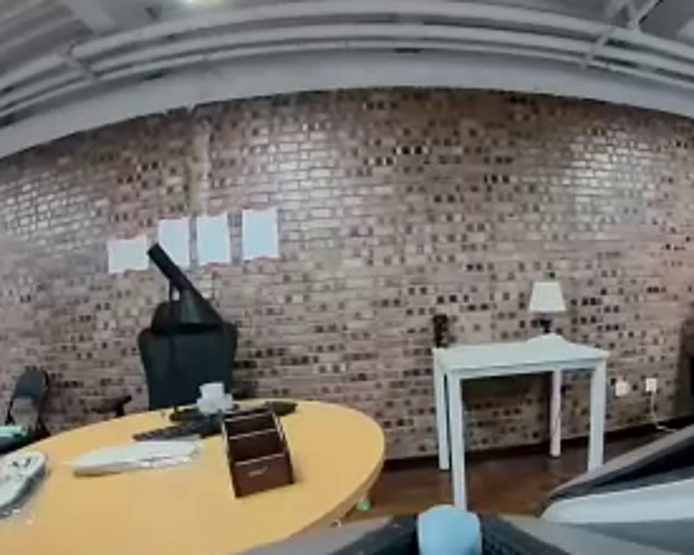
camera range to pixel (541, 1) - 205.8 centimeters.
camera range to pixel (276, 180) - 235.3 centimeters.
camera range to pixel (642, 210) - 211.1 centimeters.
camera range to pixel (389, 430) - 218.1 centimeters.
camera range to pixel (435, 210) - 224.3 centimeters.
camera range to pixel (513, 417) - 209.8 centimeters.
